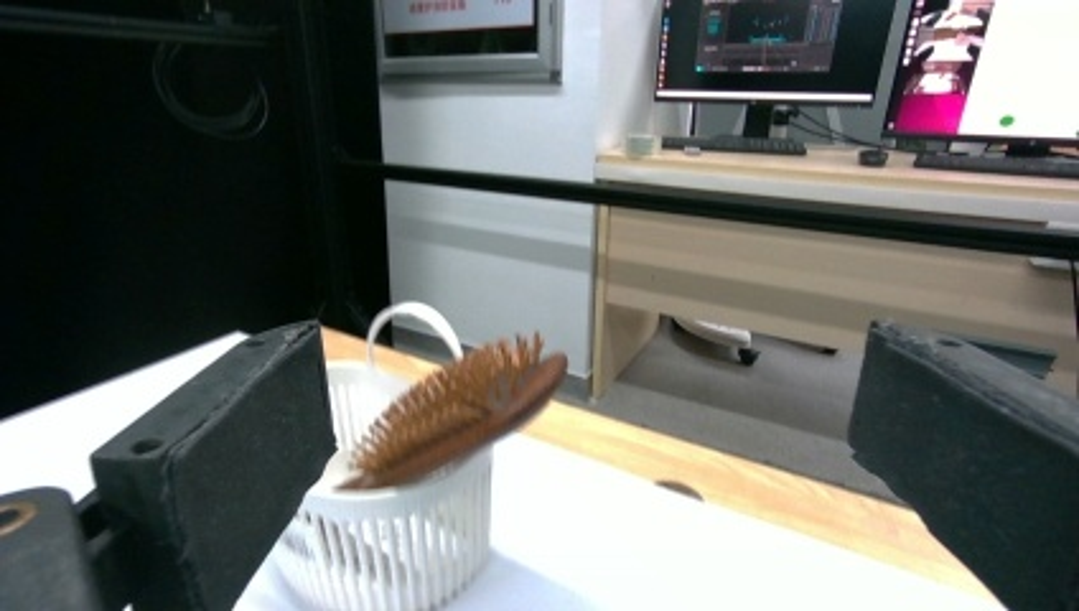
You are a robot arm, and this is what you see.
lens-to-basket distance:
0.290 m.
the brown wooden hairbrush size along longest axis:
0.128 m.
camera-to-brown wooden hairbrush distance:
0.262 m.
